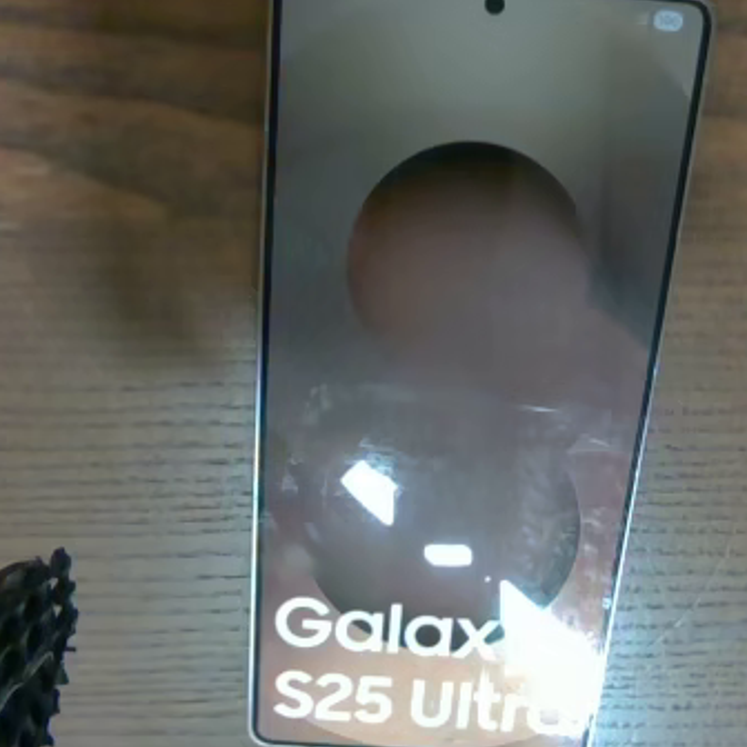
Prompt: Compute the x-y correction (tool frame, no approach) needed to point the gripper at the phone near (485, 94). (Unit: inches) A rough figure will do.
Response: 0 right, 2 up

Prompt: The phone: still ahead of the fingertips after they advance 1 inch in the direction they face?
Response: yes

